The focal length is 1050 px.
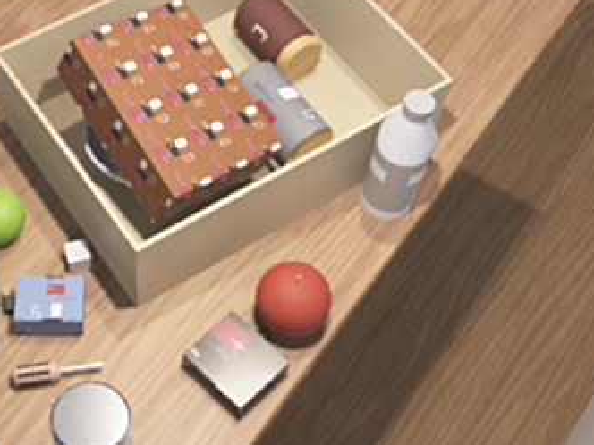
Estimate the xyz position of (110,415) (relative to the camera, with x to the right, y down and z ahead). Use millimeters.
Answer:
(-166, 173, 924)

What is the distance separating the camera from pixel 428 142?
43.43 inches

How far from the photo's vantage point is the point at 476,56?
135.2 centimetres

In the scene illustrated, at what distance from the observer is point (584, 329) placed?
1.889 m

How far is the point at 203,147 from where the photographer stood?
1.094m

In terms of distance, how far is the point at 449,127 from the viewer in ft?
4.220

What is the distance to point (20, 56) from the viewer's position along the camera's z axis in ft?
3.757

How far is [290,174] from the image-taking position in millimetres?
1091

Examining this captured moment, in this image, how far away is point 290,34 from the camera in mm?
1247

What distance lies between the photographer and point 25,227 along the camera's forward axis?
3.744ft
